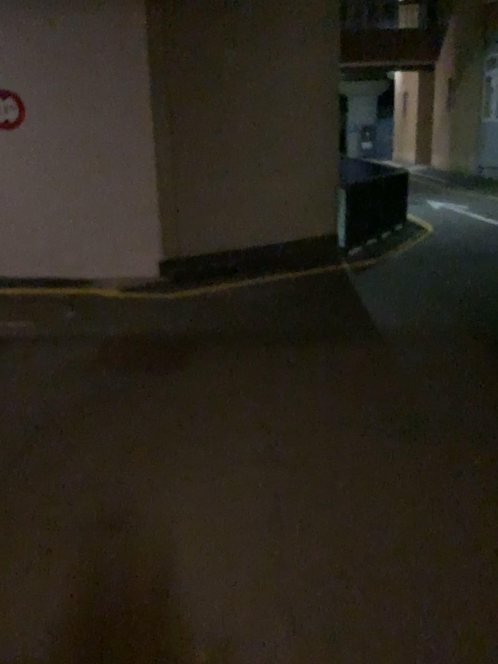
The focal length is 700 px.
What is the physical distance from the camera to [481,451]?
3.41 meters

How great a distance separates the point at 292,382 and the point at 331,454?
3.56 feet

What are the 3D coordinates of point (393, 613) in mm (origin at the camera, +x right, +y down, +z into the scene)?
(468, 917, 2258)

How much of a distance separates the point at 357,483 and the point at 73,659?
1.49 m

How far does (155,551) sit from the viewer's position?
8.62ft

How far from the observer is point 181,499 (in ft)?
9.93

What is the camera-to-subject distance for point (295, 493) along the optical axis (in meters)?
3.07

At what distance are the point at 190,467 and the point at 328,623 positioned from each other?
1.28m

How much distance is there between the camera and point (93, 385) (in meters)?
4.46

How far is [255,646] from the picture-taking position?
6.96ft

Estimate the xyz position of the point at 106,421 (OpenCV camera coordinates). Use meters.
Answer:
(-0.79, 0.50, 3.90)

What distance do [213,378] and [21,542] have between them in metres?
2.04

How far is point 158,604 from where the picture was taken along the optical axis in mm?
2321

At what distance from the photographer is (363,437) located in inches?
142

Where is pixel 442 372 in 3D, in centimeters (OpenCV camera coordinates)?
(125, 26, 454)

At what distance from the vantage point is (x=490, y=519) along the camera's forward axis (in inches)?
110
